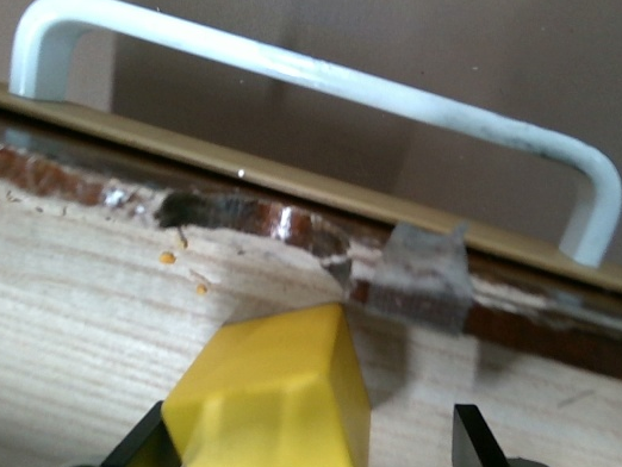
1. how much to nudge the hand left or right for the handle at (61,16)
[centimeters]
The lateral offset of the handle at (61,16) from the gripper fingertips is 6 cm left.
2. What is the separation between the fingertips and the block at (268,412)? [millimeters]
The distance separating the block at (268,412) from the fingertips is 42 mm.
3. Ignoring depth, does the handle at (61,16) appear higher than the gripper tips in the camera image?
Yes.
